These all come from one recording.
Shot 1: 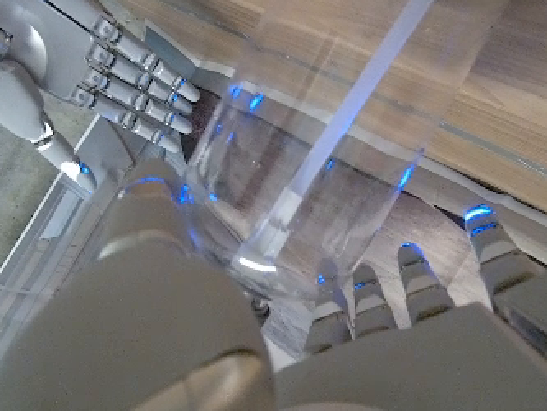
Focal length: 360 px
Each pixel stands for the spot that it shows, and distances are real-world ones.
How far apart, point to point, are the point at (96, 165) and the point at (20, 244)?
About 21.4 centimetres
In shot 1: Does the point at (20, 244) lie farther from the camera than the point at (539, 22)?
Yes
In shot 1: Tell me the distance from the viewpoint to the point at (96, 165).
About 83.8 centimetres
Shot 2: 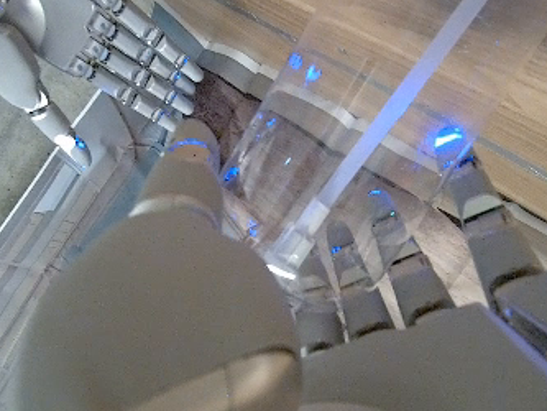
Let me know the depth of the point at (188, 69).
About 41.6 centimetres
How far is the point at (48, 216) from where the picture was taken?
About 83.7 centimetres
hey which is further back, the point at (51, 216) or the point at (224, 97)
The point at (51, 216)
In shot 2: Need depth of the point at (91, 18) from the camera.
About 34.7 centimetres
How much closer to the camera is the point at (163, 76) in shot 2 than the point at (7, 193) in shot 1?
45.9 centimetres
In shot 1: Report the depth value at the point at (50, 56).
About 36.0 centimetres
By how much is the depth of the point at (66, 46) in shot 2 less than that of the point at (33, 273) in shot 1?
49.9 centimetres
